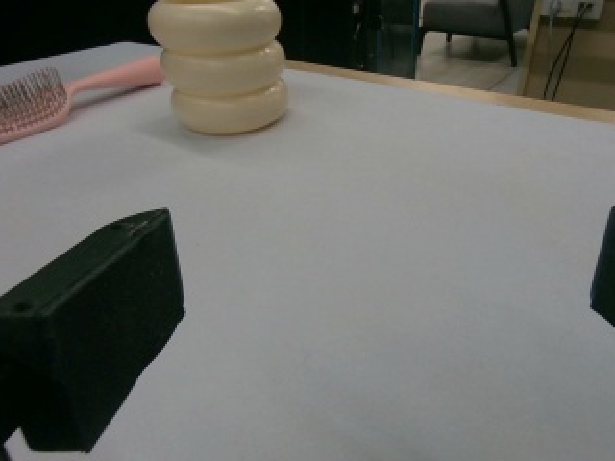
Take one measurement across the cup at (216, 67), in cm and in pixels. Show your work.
True size ~ 9.8 cm
Endpoints: (160, 67), (283, 67)
Size in the image = 283 - 160 = 123 px
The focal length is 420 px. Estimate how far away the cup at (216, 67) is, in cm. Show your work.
Depth = focal length * true size / size in the image = 420 * 9.8 / 123 = 33.5 cm
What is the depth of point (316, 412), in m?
0.150
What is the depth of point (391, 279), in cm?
20.7
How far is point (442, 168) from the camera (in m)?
0.304
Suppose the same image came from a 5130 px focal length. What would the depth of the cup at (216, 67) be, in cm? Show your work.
Depth = focal length * true size / size in the image = 5130 * 9.8 / 123 = 408.7 cm
